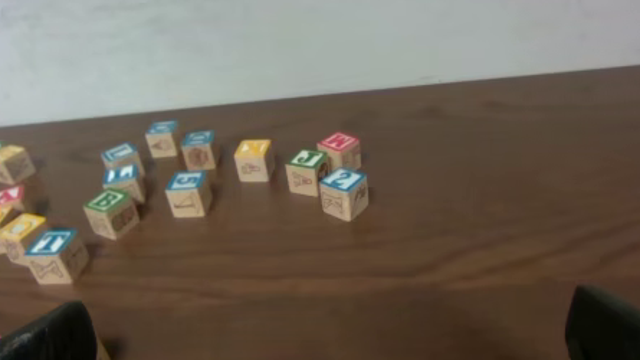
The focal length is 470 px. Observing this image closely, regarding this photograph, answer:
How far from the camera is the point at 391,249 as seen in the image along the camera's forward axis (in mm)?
352

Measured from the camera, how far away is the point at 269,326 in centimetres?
30.7

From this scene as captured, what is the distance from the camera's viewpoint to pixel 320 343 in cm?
29.0

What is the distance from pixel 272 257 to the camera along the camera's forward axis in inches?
14.22

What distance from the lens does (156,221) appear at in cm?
41.7

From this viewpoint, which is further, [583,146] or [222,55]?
[222,55]

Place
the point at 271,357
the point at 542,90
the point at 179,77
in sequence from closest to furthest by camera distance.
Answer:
the point at 271,357
the point at 542,90
the point at 179,77

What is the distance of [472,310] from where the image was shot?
298 mm

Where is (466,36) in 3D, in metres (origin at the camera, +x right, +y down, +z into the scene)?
(0.185, -0.180, 0.580)

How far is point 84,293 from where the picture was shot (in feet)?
1.15

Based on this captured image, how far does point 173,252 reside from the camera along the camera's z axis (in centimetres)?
37.8

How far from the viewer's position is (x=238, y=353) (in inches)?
11.47

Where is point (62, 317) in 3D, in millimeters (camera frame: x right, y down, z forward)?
(-47, 25, 86)

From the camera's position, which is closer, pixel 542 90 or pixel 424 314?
pixel 424 314

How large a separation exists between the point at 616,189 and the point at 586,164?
0.134 feet

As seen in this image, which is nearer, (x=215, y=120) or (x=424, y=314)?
(x=424, y=314)

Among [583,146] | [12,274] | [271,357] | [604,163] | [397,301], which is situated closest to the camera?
[271,357]

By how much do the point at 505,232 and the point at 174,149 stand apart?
1.136 ft

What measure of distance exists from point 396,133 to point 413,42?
5.90 inches

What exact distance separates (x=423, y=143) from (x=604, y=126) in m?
0.19

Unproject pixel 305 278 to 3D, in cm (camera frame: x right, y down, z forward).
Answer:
(-1.0, 7.1, 33.8)

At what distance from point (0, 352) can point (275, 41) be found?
1.809 feet

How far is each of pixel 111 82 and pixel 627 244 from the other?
0.60 meters
